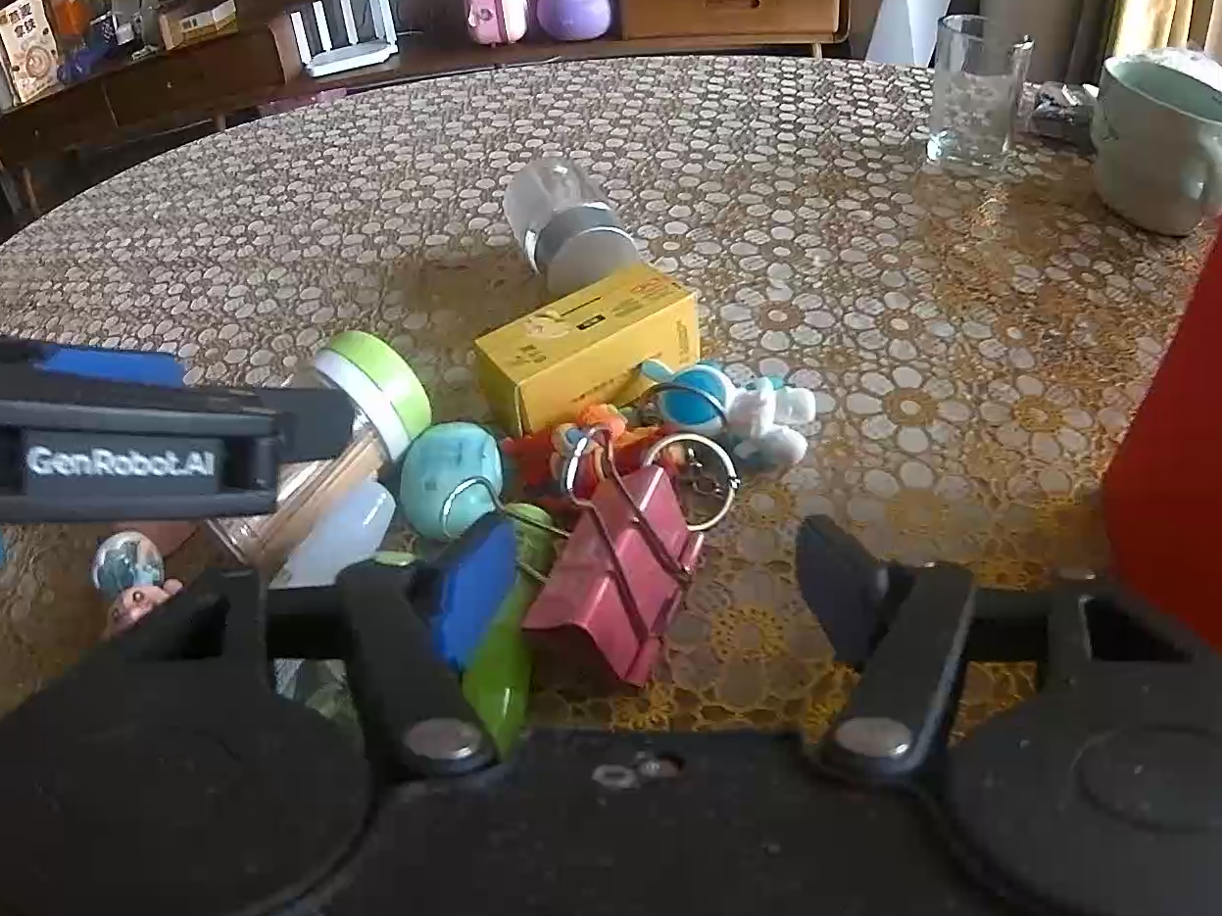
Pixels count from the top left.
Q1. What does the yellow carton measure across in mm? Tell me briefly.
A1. 38 mm wide.

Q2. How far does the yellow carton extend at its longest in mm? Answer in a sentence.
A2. That's around 76 mm.

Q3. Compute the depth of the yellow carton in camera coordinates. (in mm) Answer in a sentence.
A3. That's 226 mm.

